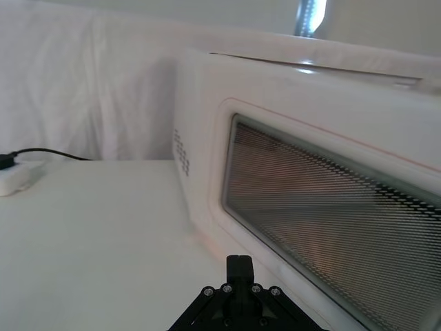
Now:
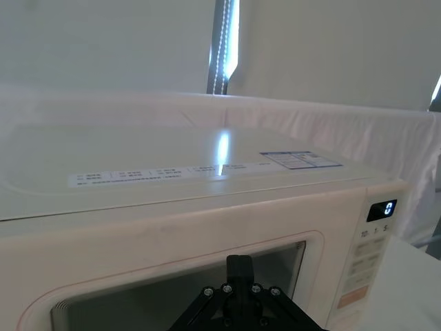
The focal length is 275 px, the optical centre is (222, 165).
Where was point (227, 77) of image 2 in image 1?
[313, 29]
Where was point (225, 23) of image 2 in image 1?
out of view
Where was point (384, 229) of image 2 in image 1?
out of view
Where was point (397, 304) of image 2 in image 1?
out of view
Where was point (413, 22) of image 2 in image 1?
out of view
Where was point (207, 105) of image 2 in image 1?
[300, 45]
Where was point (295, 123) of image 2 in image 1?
[373, 67]
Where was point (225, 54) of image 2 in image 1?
[313, 8]
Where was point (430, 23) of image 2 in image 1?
out of view
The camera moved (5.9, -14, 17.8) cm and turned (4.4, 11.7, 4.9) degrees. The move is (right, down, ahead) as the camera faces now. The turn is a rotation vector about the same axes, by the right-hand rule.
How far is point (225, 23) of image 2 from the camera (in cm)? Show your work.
Match in image 1: out of view, so can't triangulate
Depth ≈ 77.0 cm
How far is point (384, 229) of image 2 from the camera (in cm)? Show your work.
Match in image 1: out of view, so can't triangulate
Depth ≈ 33.4 cm
